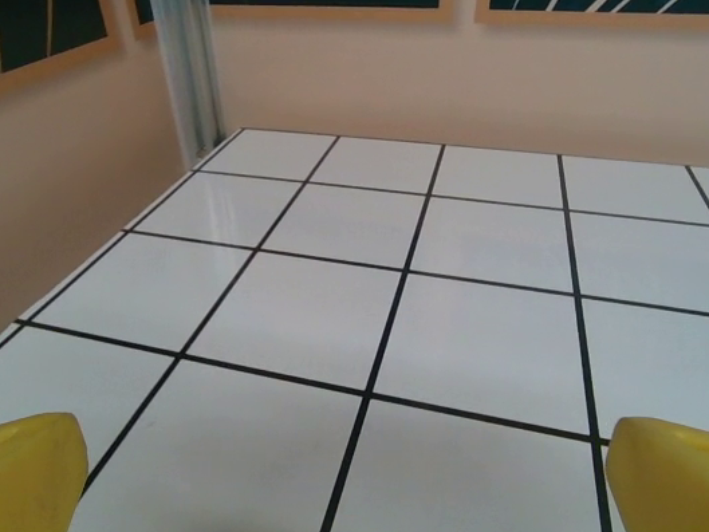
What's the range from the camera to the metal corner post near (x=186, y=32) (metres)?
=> 0.486 metres
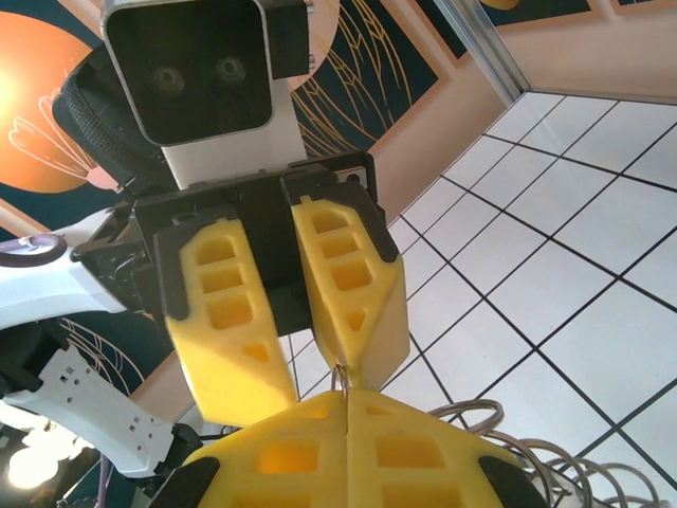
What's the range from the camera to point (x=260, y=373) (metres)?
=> 0.095 metres
